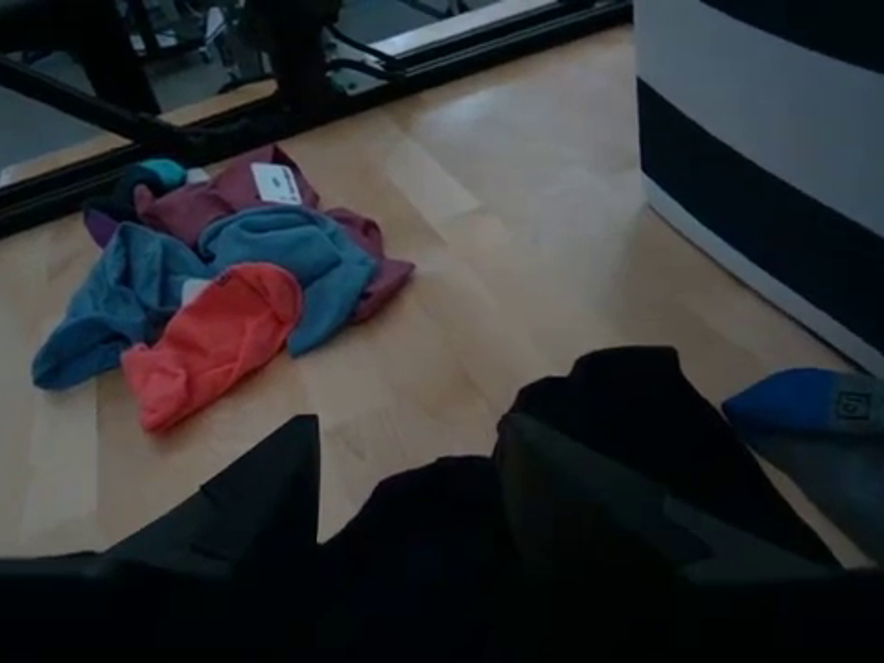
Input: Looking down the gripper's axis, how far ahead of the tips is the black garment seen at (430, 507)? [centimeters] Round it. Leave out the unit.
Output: 13
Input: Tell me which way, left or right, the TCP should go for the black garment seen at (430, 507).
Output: right
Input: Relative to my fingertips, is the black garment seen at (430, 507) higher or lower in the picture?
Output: lower
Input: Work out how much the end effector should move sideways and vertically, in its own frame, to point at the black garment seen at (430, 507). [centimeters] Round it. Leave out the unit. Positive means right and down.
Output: [2, 11]
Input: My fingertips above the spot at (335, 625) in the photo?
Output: yes
